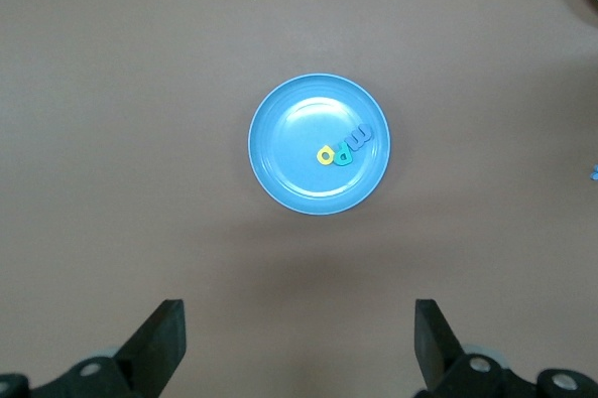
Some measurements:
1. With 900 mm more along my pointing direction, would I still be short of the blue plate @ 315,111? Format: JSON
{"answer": false}
